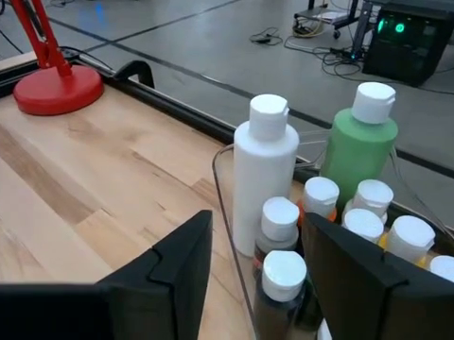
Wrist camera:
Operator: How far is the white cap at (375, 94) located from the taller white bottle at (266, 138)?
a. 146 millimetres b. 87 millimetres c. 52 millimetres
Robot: b.
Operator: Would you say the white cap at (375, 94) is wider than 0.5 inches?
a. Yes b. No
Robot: a.
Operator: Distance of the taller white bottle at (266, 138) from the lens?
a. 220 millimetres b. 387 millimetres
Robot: a.
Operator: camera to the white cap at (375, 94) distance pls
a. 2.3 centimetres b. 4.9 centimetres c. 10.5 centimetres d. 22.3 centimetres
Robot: d.
